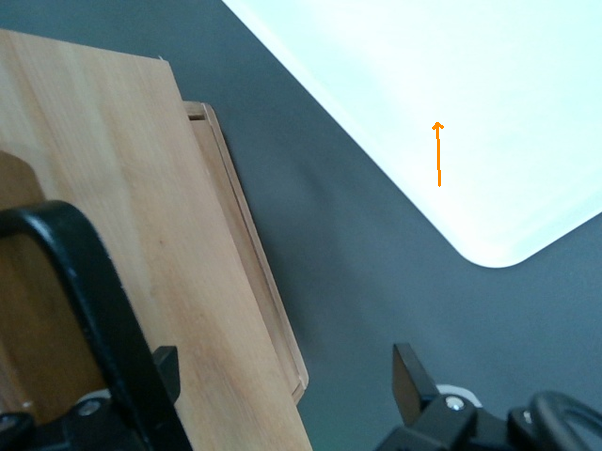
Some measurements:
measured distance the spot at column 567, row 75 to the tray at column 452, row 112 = 7.7 centimeters.
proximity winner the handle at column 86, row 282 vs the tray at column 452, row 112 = The handle.
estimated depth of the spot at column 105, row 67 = 15.9 centimeters.
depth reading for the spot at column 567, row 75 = 25.1 centimeters.
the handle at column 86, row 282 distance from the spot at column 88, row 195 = 6.2 centimeters.
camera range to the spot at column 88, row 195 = 14.0 centimeters.
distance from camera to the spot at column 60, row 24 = 43.6 centimeters.
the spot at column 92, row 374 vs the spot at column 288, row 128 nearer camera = The spot at column 92, row 374.
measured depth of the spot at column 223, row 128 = 38.3 centimeters.
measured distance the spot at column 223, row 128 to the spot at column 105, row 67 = 22.6 centimeters.
